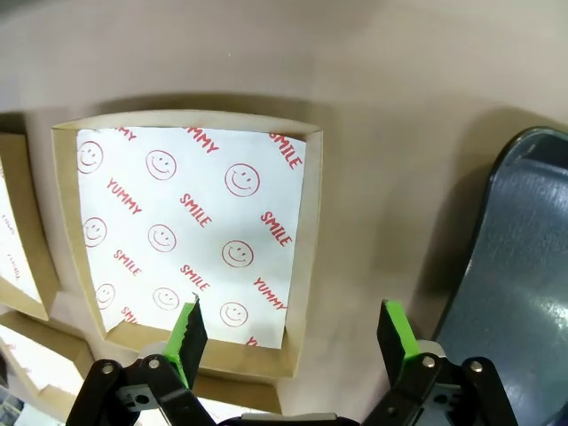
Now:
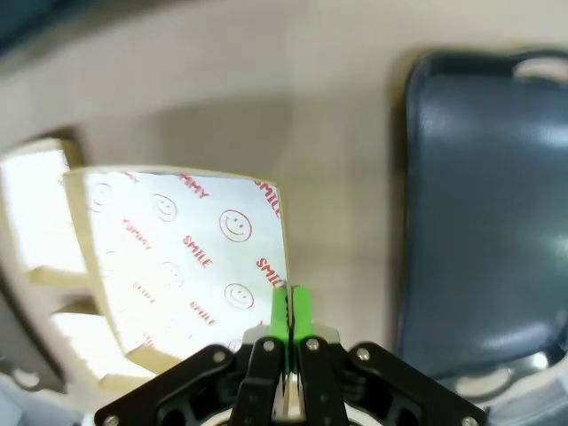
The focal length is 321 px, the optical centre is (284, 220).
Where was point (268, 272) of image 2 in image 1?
moved
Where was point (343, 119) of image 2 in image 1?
[389, 188]
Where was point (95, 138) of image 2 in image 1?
[45, 134]
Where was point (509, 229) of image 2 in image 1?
[536, 344]
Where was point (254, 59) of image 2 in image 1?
[279, 68]
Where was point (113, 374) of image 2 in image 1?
[55, 385]
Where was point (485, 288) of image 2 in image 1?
hidden
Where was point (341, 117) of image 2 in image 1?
[388, 185]
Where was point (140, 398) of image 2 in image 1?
on the gripper
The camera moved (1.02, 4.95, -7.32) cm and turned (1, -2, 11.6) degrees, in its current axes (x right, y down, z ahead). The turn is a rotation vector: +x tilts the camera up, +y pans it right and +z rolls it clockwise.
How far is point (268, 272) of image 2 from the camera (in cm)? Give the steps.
Match in image 1: it moved, so can't triangulate
Depth by eye: about 15.1 cm
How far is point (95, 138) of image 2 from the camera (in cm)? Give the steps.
Match in image 1: (45, 134)
Lens distortion: too large to triangulate
Depth by eye: about 23.4 cm
